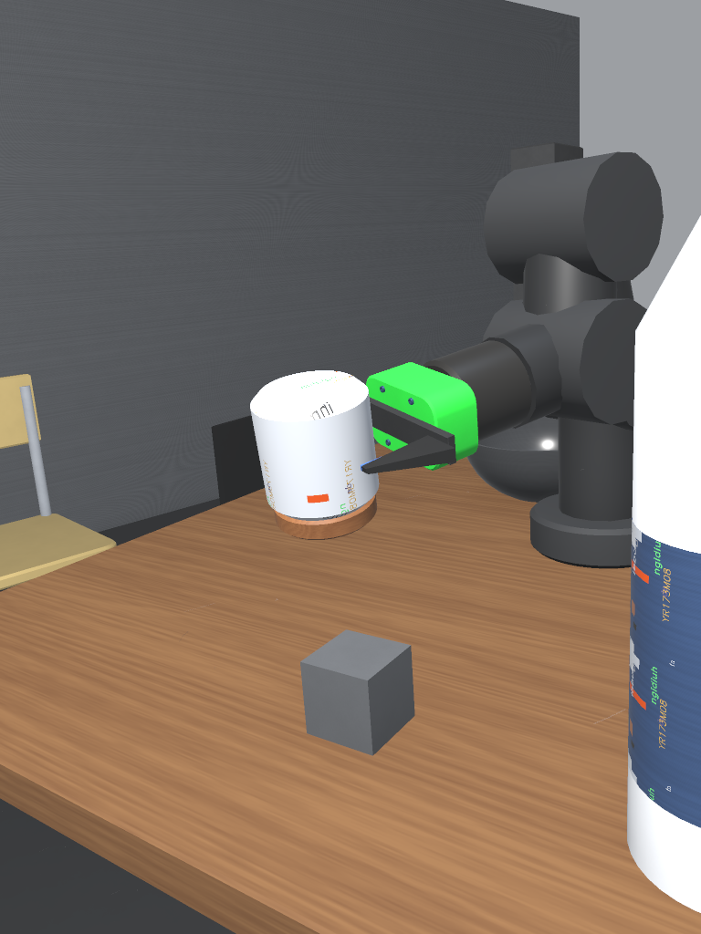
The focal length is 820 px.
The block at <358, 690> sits 44.8 cm from the camera.
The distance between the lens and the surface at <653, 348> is 30.2 cm.
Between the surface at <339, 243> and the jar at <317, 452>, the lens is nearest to the jar at <317, 452>.
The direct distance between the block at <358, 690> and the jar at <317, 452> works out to 14.7 cm.
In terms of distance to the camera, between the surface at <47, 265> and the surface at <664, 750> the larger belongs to the surface at <47, 265>.
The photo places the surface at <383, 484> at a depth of 99.1 cm.
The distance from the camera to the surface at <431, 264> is 472.7 cm.
